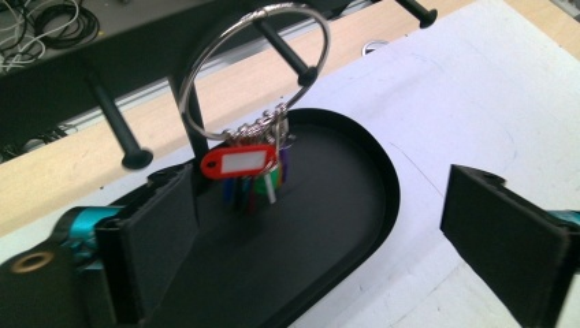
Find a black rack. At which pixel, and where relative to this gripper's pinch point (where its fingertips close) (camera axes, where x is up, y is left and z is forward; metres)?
(193, 130), offset (0.029, 0.072, 0.078)

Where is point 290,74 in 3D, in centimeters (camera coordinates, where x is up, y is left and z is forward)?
(10.9, -0.1, 36.2)

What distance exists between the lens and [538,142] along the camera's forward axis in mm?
345

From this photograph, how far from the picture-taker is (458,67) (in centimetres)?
38.1

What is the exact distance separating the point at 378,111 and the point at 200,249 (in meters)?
0.237

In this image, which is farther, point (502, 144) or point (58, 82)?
point (502, 144)

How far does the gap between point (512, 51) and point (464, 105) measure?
13.8cm

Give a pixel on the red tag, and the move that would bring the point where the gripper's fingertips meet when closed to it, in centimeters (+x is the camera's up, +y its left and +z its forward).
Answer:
[240,161], offset (0.9, 4.0, 6.9)

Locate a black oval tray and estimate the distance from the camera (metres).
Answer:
[354,205], 0.288 metres

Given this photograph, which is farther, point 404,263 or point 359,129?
point 359,129

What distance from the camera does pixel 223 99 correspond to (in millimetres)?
343

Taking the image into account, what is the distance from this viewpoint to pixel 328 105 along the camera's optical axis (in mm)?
333

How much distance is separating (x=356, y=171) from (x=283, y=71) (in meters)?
0.155

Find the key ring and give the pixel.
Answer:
(256, 71)

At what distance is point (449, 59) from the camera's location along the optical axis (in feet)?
1.262

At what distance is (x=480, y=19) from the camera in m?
0.426

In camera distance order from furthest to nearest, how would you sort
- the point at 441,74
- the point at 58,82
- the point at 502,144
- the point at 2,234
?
the point at 441,74 > the point at 502,144 > the point at 2,234 > the point at 58,82

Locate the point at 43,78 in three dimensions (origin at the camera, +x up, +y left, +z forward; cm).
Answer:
(2.7, 7.8, 9.3)

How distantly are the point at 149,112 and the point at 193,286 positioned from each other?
7.58 inches

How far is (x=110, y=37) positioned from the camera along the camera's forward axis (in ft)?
0.317

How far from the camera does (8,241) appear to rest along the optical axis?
0.243 metres
